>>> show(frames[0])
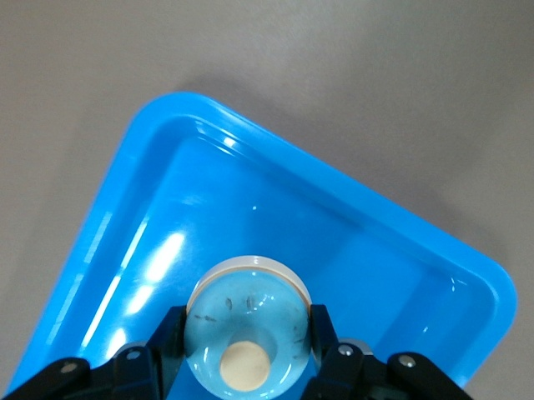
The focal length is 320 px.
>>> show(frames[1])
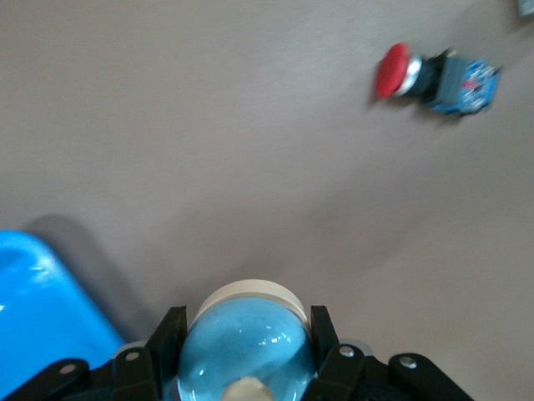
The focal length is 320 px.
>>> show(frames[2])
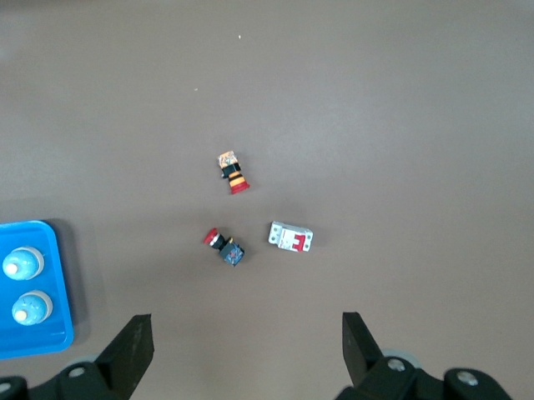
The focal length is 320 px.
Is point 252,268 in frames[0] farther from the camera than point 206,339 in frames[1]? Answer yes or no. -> yes
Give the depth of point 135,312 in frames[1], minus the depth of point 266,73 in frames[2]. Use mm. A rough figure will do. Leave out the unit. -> -330
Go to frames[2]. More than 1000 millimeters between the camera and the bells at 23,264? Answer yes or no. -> no
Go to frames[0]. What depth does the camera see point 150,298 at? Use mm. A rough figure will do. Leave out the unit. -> 230
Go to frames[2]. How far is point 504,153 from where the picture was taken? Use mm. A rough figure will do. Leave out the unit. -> 636
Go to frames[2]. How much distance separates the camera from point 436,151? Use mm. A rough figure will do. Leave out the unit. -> 633
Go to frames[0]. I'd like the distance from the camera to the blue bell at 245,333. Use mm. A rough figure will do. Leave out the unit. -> 131
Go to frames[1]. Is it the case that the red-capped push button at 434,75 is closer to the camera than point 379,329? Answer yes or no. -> yes
